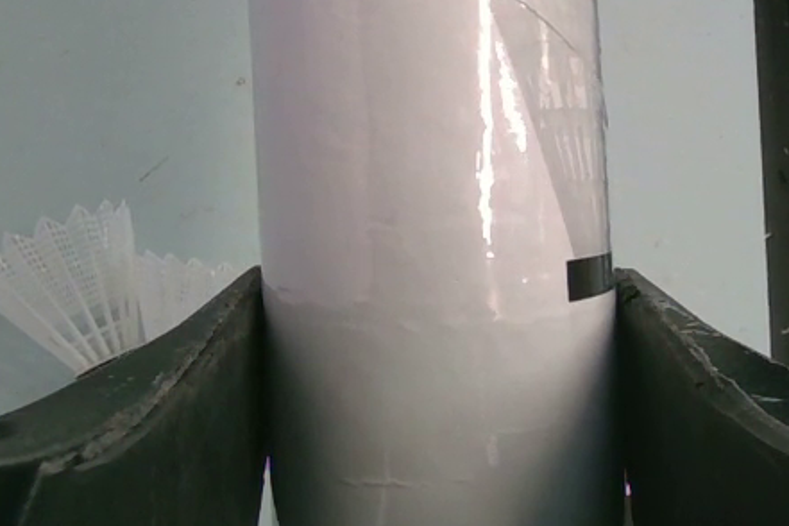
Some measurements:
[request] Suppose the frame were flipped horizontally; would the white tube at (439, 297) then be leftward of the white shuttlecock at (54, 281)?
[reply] yes
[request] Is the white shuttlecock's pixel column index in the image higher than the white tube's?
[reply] no
